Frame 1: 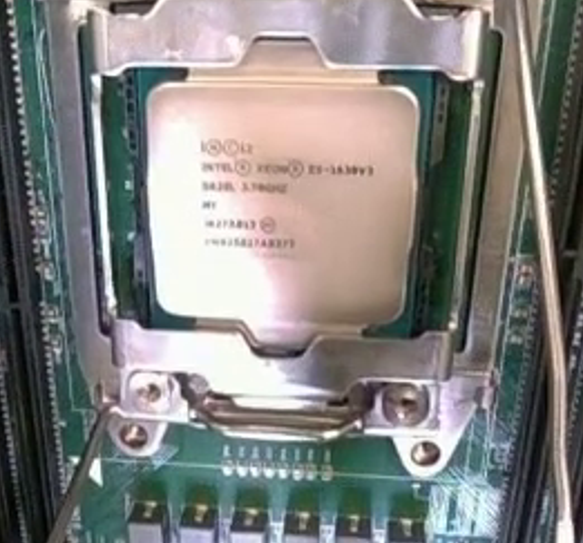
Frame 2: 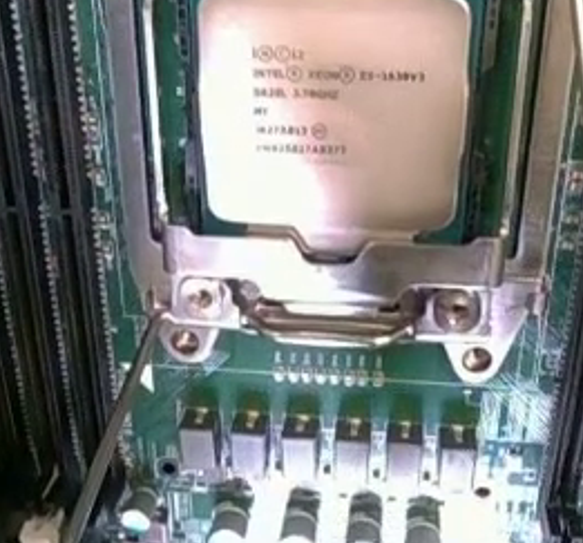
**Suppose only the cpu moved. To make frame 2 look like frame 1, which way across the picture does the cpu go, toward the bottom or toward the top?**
toward the bottom

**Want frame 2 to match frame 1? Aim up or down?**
up

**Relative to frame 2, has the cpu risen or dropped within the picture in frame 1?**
dropped

